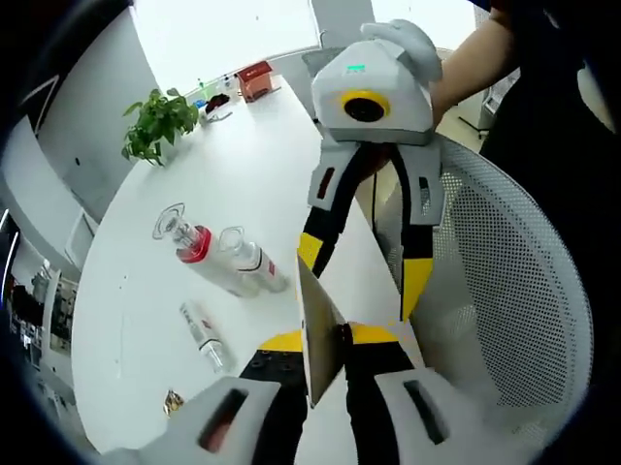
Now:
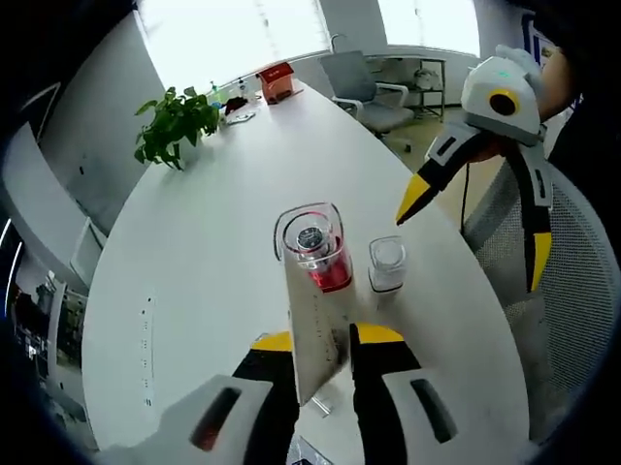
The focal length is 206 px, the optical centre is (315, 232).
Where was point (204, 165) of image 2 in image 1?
[182, 162]
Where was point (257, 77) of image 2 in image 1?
[235, 76]
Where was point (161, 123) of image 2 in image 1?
[144, 124]
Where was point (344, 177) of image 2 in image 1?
[279, 176]
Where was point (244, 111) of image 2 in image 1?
[223, 109]
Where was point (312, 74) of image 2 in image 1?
[296, 70]
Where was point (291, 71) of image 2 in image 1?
[269, 69]
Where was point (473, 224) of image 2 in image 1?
[382, 222]
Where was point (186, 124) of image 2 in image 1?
[166, 125]
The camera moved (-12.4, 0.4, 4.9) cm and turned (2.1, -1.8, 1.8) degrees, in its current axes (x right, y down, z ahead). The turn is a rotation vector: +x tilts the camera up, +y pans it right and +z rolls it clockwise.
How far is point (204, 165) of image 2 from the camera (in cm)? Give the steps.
In image 1: (182, 162)
Lens distortion: too large to triangulate
Depth ≈ 62.5 cm
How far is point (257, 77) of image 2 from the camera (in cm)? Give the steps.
In image 1: (235, 76)
Lens distortion: too large to triangulate
Depth ≈ 76.8 cm
